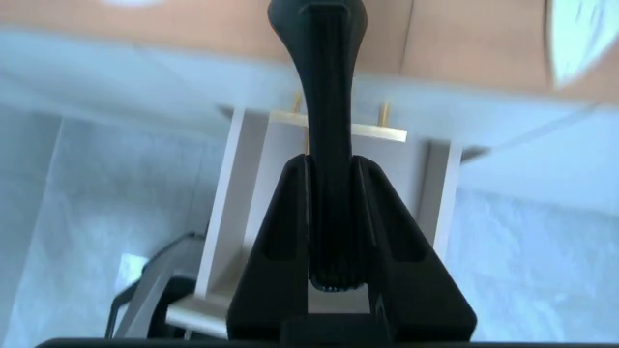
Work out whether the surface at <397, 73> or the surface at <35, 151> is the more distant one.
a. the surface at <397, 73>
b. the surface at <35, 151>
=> b
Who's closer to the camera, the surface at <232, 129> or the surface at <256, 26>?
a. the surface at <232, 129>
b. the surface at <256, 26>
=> b
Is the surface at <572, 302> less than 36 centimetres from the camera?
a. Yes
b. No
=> b
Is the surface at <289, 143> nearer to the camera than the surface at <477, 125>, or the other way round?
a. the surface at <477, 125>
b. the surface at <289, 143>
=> a
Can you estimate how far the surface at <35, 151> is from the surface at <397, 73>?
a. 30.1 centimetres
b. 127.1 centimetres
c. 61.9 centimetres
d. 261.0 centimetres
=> b
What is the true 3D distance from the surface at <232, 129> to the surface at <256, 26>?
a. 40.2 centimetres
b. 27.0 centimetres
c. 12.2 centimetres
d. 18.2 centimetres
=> b
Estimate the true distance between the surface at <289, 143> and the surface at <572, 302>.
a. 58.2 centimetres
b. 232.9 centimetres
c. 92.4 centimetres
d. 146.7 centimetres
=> c
